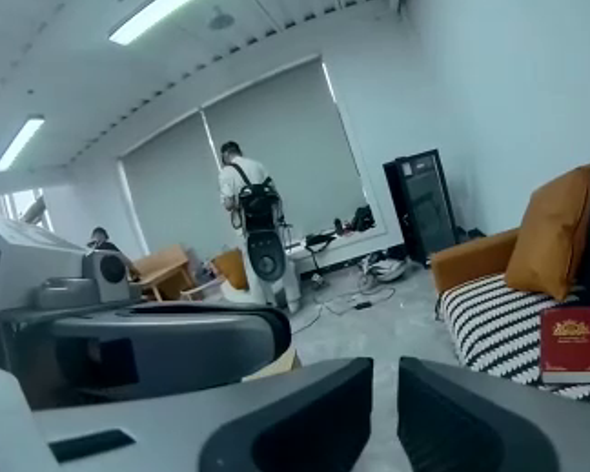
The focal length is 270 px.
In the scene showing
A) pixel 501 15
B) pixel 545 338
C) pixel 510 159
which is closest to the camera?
pixel 545 338

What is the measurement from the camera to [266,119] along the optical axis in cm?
323.3

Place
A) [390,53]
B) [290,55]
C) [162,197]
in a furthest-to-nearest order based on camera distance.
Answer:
[162,197], [290,55], [390,53]

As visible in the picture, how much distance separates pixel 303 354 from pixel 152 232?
3.156 m

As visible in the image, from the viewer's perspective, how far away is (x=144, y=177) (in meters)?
3.933

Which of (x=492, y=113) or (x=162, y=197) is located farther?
(x=162, y=197)

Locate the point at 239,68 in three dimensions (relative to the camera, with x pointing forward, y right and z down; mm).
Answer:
(3094, -753, -1937)

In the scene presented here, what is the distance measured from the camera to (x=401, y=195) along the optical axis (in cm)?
226.1

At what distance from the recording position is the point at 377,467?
86.5 centimetres

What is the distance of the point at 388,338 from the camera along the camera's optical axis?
1.611 meters

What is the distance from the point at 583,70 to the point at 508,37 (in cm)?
51.9

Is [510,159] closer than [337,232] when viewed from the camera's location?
Yes

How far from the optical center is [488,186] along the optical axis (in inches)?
66.60

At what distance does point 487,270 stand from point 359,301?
1.287 meters

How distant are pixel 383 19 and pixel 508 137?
7.270 feet

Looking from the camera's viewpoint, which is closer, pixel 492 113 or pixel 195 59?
pixel 492 113

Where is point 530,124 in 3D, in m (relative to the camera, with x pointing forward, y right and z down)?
(0.917, 1.067, -0.544)

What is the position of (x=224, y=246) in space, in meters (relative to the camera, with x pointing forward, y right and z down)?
(3.700, -0.900, 0.139)

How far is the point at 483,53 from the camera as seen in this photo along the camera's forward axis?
113.3cm

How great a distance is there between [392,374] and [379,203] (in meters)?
1.970

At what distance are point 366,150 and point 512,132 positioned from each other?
5.830 feet

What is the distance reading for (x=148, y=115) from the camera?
363.8 cm

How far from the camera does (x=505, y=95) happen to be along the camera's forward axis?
3.494 ft
